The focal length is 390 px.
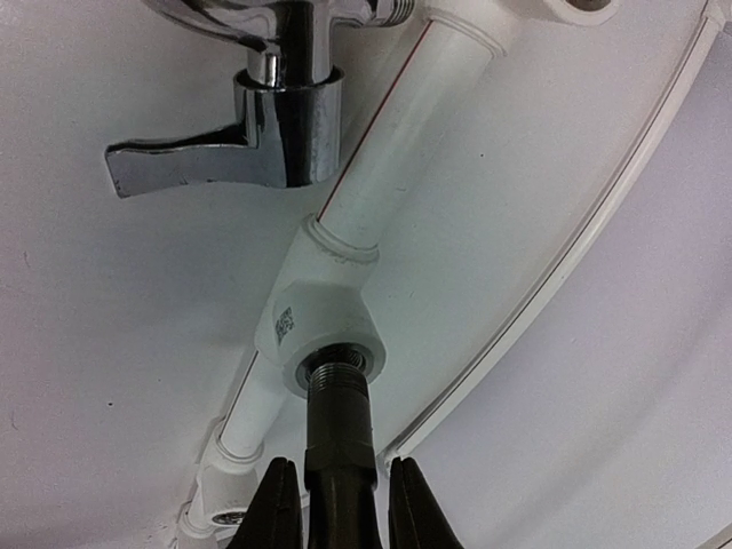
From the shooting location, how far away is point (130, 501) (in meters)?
0.232

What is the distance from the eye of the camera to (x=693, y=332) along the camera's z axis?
416 millimetres

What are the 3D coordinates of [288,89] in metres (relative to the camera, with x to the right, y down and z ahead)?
(-0.017, -0.046, 0.089)

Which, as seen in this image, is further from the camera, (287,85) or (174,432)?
(174,432)

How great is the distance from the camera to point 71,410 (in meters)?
0.140

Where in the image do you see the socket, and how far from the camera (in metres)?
[326,309], 0.133 metres

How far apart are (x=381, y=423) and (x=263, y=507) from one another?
44.0cm

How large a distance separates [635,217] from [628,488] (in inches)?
16.08

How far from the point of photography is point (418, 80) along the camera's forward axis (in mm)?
116

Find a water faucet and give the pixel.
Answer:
(337, 418)

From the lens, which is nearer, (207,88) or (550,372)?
(207,88)

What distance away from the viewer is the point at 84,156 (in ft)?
0.283

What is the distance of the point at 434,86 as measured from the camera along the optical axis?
4.58 inches

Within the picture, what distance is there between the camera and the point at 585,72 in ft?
0.704

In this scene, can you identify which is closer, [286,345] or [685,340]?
[286,345]

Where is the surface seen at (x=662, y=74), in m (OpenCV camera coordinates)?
(0.354, -0.233, 0.320)

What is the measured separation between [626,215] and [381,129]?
0.542m

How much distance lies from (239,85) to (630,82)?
0.364 m

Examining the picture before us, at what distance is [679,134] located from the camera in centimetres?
44.6

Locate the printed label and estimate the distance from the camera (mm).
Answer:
(284, 325), 135 mm
